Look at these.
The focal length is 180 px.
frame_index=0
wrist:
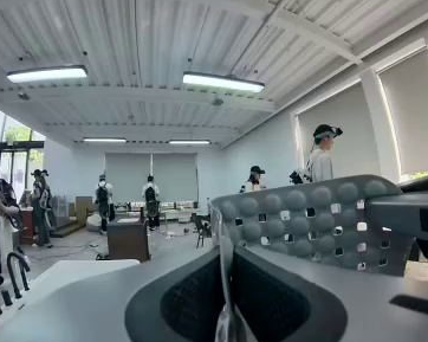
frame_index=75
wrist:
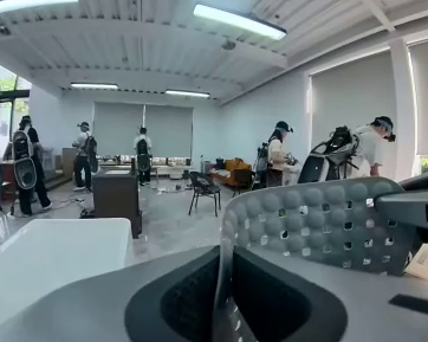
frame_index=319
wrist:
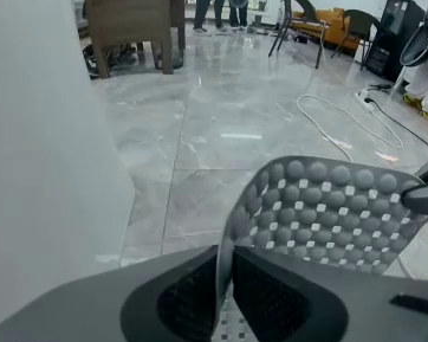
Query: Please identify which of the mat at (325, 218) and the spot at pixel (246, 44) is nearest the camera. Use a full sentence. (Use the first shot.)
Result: In the depth comparison of the mat at (325, 218) and the spot at pixel (246, 44), the closer one is the mat at (325, 218).
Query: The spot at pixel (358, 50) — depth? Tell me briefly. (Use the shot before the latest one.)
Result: The spot at pixel (358, 50) sits 1.78m from the camera.
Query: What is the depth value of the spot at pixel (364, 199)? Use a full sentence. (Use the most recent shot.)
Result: The spot at pixel (364, 199) appears at a camera distance of 0.15m.
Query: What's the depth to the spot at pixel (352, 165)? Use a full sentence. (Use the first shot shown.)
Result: The spot at pixel (352, 165) lies at roughly 2.28m from the camera.
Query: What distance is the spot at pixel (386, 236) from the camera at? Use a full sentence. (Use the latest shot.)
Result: The distance between the camera and the spot at pixel (386, 236) comes out to 0.14m.
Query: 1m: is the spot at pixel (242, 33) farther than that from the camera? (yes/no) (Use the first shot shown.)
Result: yes
